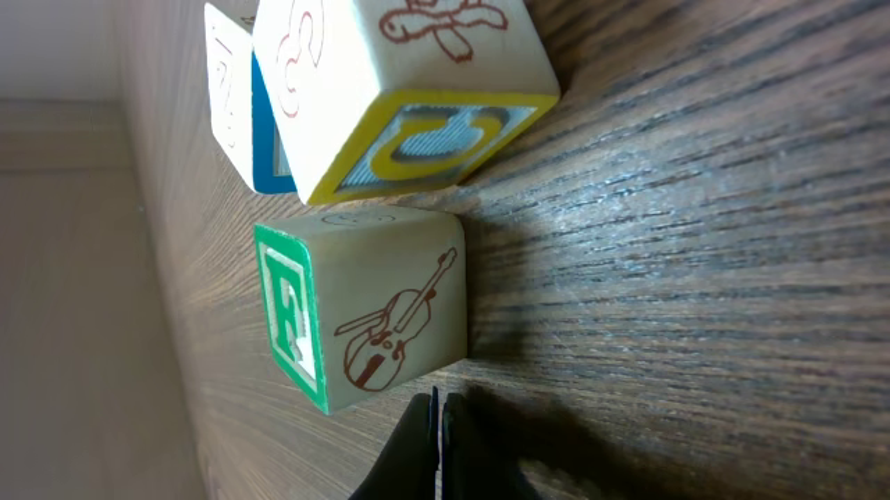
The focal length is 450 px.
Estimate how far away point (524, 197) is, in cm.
7.1
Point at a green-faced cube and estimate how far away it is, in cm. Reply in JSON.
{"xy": [363, 270], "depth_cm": 7.3}
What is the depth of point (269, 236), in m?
0.08
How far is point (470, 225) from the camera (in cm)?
8.3
